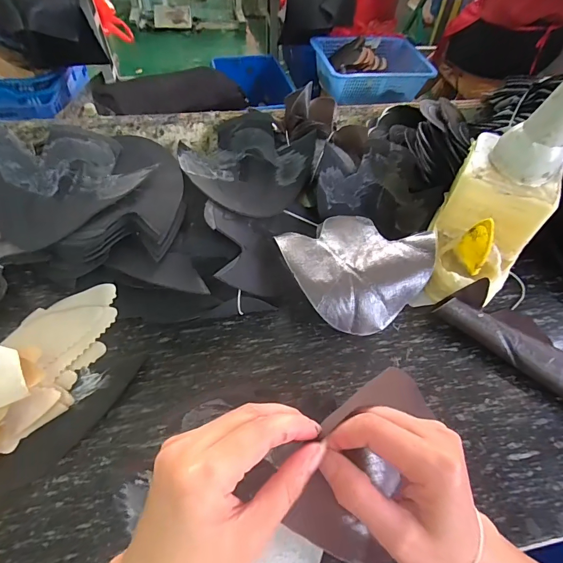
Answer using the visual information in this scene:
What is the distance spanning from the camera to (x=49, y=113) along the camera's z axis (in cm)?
142.7

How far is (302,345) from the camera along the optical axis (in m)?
0.402

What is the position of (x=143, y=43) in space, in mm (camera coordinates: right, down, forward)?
(-883, -1523, 2319)

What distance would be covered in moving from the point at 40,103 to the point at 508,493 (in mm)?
1848

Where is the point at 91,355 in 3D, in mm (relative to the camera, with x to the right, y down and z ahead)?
(-196, 77, 375)

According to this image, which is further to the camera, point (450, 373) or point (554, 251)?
point (554, 251)

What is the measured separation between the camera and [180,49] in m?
2.382

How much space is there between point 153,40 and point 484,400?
2.798 metres

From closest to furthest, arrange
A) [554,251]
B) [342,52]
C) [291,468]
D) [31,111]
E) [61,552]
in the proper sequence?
[291,468] < [61,552] < [554,251] < [342,52] < [31,111]

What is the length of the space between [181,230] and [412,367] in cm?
30.3

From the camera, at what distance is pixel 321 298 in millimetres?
388

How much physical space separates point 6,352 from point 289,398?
256 millimetres

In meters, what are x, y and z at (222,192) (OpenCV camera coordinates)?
(-0.074, -0.111, 0.451)

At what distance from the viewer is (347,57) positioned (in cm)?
121.6

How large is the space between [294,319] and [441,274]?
179 mm

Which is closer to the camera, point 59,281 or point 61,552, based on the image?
point 61,552

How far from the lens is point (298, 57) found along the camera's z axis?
60.23 inches

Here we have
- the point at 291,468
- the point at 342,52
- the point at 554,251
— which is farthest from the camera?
the point at 342,52

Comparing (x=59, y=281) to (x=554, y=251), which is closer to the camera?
(x=59, y=281)

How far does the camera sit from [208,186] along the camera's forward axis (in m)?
0.453

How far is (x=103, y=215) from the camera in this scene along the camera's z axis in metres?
0.406

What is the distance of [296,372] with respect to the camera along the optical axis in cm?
38.4

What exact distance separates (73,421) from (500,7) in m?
1.544
